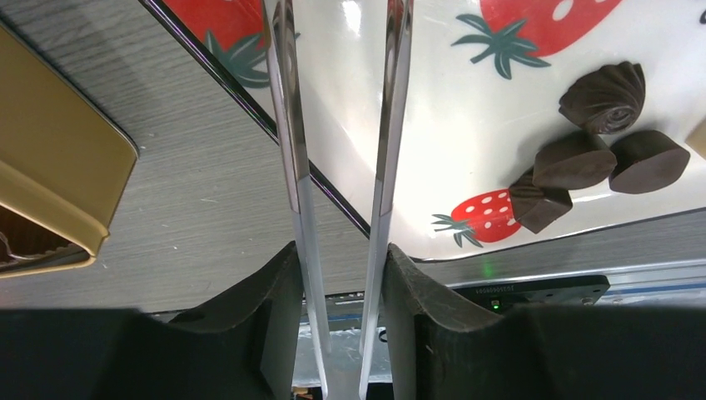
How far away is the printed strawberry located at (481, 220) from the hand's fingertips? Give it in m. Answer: roughly 0.122m
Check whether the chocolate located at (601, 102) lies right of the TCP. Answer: yes
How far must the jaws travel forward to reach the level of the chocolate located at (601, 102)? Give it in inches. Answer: roughly 1.4in
